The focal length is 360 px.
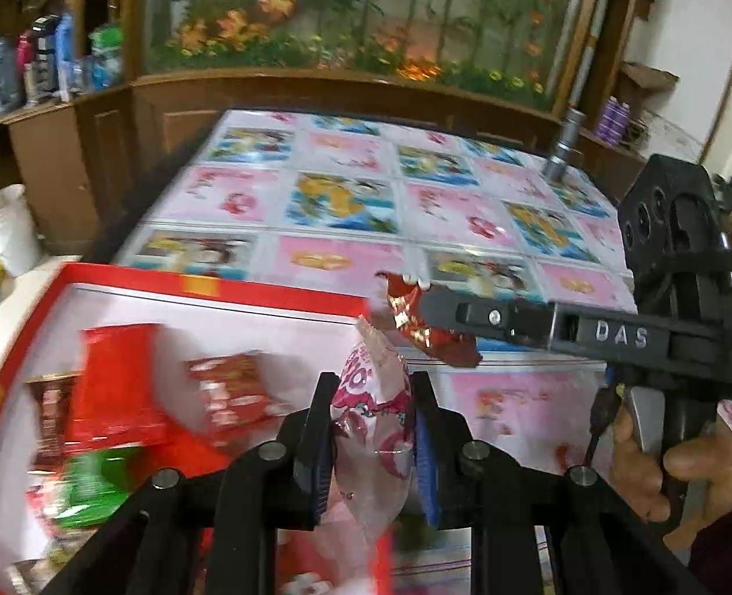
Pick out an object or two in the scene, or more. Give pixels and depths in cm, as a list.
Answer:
- pink-and-white snack packet (373, 403): 9.8 cm
- cartoon-patterned desk (449, 211): 43.1 cm
- red box (100, 281): 23.6 cm

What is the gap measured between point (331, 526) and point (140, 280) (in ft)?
0.718

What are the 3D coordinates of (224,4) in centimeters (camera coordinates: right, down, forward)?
(-51.4, -104.2, 88.7)

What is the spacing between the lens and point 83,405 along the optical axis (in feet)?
0.482

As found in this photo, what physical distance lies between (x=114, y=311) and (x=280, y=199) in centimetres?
22.9

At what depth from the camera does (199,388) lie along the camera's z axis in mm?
208

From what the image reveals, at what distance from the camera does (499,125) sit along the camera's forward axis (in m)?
1.307

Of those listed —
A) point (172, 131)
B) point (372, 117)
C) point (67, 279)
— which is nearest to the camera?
point (67, 279)

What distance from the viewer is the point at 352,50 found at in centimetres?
111.8

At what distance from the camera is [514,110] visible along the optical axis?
49.37 inches

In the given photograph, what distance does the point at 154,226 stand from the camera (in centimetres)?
33.2

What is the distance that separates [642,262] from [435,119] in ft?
4.324

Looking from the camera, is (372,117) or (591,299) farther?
(372,117)

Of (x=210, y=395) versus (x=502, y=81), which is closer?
(x=210, y=395)

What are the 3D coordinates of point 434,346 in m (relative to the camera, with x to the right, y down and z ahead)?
(0.035, 0.025, 0.180)

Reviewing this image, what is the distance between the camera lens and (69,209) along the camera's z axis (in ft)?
3.673

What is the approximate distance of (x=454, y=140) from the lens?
633mm

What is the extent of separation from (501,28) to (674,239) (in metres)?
1.502
